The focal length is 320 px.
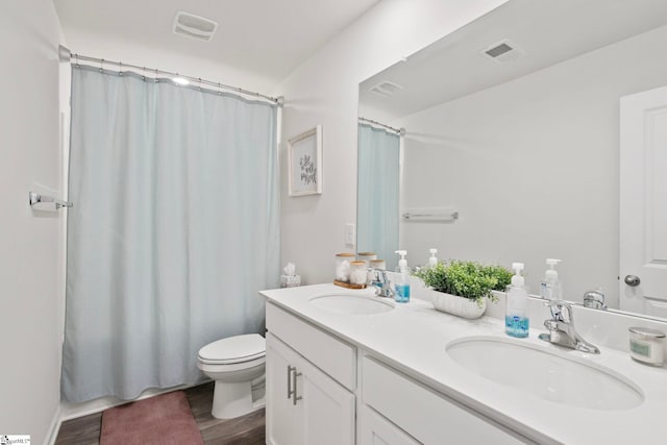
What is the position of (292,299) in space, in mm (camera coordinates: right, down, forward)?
(-191, 358, 1475)

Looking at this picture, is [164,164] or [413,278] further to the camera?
[164,164]

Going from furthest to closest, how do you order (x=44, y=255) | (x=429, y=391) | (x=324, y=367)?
1. (x=44, y=255)
2. (x=324, y=367)
3. (x=429, y=391)

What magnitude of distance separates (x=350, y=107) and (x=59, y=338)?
7.19 feet

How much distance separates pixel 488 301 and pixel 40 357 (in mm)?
1938

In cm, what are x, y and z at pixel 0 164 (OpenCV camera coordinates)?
(-101, -18, 97)

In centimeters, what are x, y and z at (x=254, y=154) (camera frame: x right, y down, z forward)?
(-61, -53, 247)

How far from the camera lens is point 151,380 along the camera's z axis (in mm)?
2115

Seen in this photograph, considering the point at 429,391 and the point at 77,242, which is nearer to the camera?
the point at 429,391

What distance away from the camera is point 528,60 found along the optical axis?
110 cm

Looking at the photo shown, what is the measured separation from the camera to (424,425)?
0.76m

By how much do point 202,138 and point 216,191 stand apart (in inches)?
15.2

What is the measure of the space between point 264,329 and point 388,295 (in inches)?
54.6

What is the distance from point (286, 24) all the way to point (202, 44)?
614 mm

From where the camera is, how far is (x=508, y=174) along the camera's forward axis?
1155 millimetres

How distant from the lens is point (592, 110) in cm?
94

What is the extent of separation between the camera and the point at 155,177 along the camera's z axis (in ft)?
6.97

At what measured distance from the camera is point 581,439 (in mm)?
520

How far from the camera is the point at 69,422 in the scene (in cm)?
190

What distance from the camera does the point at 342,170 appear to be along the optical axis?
195 centimetres

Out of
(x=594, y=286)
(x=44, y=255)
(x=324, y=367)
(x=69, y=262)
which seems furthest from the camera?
(x=69, y=262)

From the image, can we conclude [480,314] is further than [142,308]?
No

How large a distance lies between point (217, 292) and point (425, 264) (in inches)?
61.3
